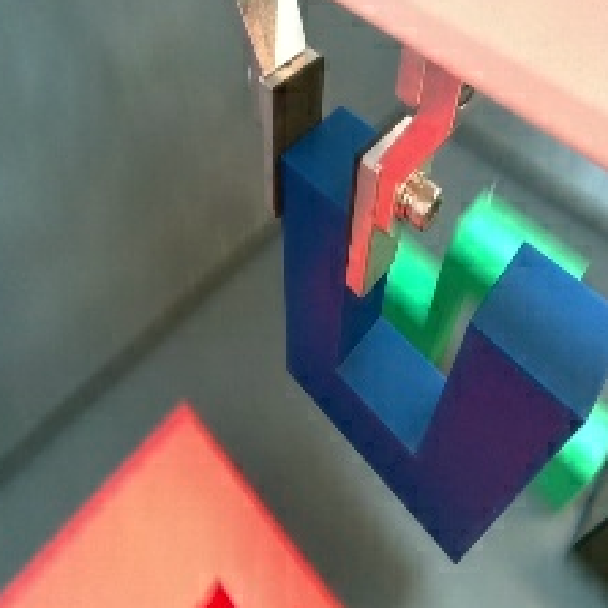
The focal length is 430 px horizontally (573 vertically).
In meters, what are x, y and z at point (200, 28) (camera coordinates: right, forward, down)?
(-0.080, 0.329, -0.159)

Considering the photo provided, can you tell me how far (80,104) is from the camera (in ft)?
0.929

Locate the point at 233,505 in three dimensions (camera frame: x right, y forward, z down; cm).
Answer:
(-3.4, 20.2, 7.2)

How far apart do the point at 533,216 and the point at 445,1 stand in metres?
0.375

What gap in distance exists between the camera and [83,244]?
0.284 metres

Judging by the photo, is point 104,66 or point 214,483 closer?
point 214,483

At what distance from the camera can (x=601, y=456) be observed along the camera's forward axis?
22.7cm

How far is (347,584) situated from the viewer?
0.772ft

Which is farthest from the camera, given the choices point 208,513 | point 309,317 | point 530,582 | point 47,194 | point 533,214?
point 533,214

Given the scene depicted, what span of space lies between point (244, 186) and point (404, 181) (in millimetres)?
257

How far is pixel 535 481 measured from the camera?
0.259m

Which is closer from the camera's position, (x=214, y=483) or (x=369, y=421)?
(x=369, y=421)

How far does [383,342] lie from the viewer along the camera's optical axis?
184 mm

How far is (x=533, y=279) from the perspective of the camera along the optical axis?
11.4cm

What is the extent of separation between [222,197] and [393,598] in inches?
9.58

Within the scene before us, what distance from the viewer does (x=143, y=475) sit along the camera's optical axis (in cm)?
20.8

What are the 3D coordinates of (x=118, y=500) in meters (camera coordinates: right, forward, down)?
(-0.089, 0.202, 0.071)

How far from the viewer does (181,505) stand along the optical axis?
7.94 inches

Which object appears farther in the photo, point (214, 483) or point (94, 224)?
point (94, 224)

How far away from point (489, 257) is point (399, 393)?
0.089 meters

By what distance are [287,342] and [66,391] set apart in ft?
0.561

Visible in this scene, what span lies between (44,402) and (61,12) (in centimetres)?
19.1

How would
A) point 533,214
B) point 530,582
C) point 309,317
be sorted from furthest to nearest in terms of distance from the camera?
1. point 533,214
2. point 530,582
3. point 309,317
